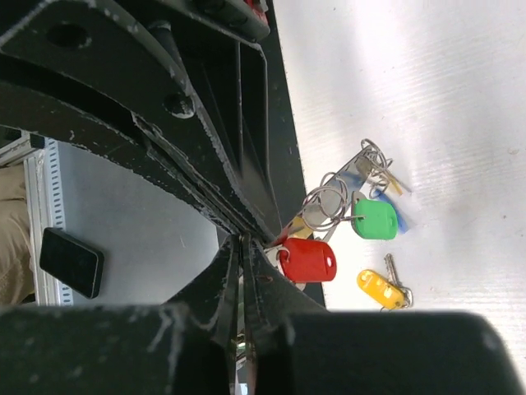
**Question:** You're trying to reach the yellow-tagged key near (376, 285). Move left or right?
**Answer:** Right.

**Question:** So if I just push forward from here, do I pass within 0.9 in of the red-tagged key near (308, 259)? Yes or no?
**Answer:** No.

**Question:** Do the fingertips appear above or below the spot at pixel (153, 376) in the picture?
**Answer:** Above.

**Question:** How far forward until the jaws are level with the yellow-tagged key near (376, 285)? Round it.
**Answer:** Approx. 0.08 m.

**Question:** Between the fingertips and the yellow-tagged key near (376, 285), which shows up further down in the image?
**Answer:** The yellow-tagged key near (376, 285).

